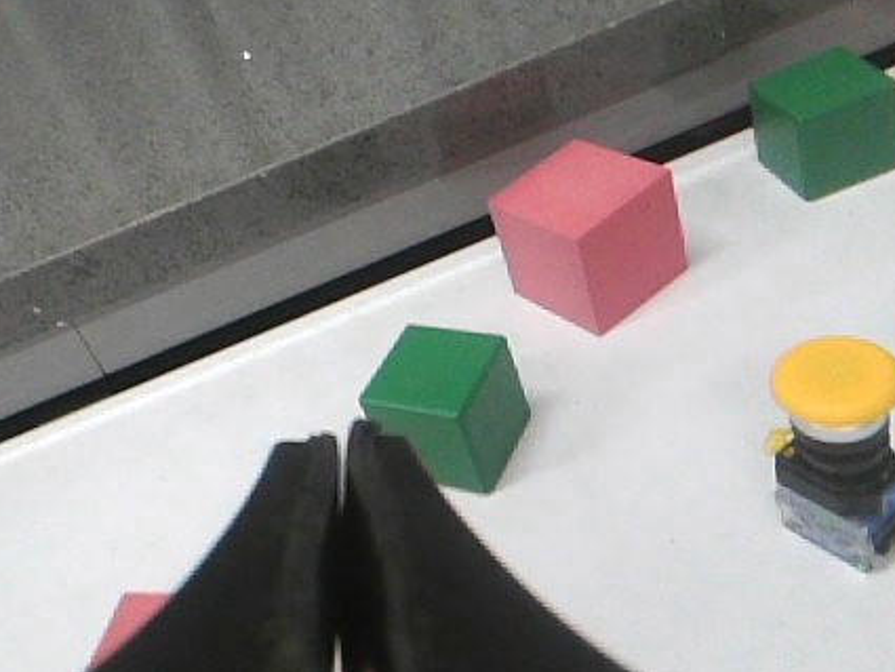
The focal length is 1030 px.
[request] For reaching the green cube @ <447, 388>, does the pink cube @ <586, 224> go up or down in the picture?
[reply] down
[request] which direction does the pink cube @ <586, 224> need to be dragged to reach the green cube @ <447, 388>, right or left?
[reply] left
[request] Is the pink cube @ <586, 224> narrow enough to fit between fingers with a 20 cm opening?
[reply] yes
